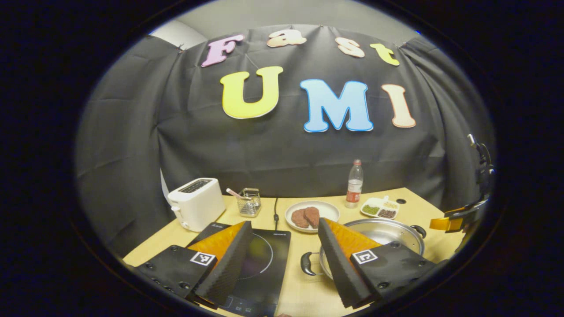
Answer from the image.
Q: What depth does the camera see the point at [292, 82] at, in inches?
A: approximately 24.2 in
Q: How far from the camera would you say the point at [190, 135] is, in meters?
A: approximately 0.687 m
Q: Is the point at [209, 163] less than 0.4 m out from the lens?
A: no
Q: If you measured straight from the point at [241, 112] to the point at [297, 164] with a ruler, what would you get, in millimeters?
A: approximately 412 mm
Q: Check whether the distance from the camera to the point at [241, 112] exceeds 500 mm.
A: yes
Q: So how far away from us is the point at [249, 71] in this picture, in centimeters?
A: approximately 62.1 cm
